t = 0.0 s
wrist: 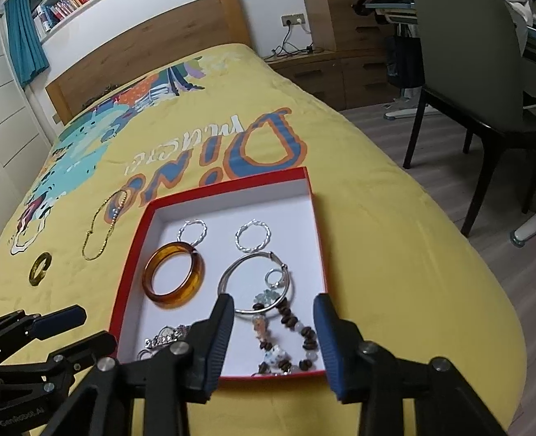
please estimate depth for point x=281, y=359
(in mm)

173mm

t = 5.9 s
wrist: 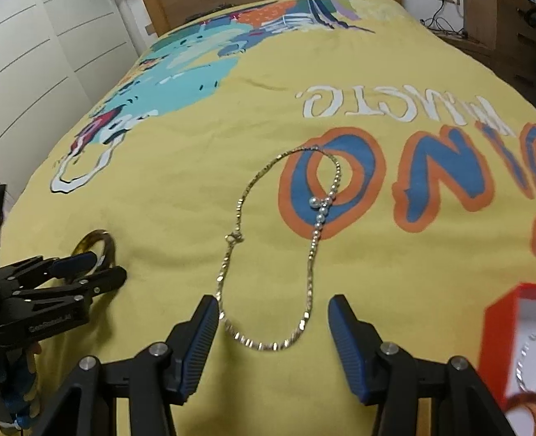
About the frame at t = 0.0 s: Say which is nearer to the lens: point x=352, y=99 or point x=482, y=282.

Point x=482, y=282

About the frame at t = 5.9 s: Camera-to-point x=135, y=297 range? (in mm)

162mm

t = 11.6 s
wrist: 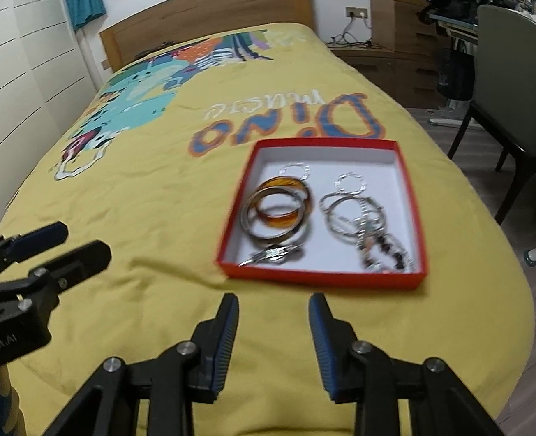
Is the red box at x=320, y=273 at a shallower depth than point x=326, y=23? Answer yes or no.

Yes

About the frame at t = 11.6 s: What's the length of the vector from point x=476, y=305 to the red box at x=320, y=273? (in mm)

175mm

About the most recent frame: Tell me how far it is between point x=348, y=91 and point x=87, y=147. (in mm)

769mm

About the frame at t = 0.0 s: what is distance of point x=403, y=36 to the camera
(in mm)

1032mm

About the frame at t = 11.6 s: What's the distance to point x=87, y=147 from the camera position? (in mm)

623mm

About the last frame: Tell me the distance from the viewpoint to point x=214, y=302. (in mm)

244mm

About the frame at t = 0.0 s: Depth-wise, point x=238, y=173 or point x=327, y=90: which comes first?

Point x=238, y=173

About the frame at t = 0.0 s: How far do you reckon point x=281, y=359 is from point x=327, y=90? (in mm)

1630mm

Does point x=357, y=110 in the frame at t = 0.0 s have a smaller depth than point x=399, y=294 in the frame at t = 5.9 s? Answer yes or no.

No

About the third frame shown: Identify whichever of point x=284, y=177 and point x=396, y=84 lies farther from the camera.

Point x=396, y=84

